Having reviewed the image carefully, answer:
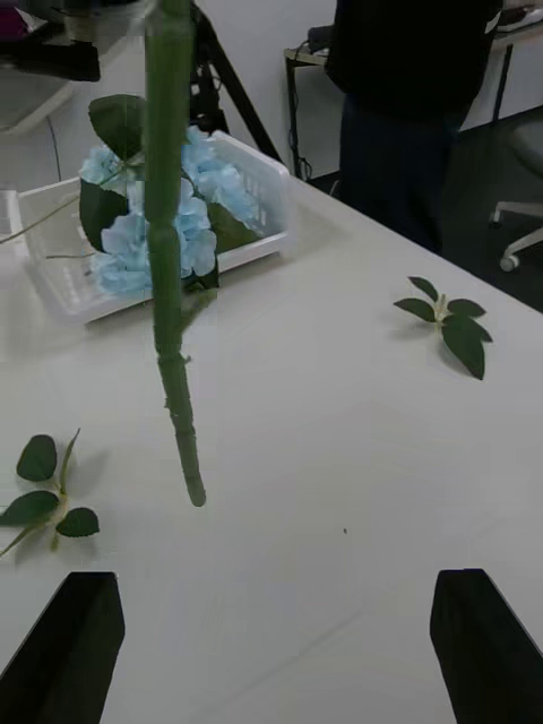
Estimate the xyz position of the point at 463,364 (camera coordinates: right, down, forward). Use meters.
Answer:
(0.207, 0.001, 0.465)

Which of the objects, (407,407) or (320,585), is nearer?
(320,585)

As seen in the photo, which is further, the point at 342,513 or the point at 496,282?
the point at 496,282

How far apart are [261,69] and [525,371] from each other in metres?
2.188

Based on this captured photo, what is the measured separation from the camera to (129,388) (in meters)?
0.499

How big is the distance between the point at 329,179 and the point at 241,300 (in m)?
2.249

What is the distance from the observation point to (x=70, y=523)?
14.40 inches

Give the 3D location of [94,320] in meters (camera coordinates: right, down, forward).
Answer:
(-0.233, -0.058, 0.604)

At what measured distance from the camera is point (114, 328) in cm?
58.6

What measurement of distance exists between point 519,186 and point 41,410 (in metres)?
2.568

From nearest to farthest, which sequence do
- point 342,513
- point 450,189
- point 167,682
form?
point 167,682, point 342,513, point 450,189

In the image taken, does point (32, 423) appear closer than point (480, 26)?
Yes

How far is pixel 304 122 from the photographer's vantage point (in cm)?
232.1

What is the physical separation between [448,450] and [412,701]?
0.635 feet

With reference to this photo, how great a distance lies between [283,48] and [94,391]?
2.212 m

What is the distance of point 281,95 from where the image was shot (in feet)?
7.236

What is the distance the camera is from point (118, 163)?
651 millimetres

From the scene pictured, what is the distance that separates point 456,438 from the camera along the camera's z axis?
1.314ft

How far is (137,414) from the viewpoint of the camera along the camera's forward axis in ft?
1.541

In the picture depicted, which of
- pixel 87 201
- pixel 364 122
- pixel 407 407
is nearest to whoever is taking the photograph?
pixel 407 407

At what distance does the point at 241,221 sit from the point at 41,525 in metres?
0.448

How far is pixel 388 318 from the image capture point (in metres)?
0.534

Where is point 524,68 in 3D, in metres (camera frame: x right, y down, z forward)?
(1.653, -1.890, 2.813)
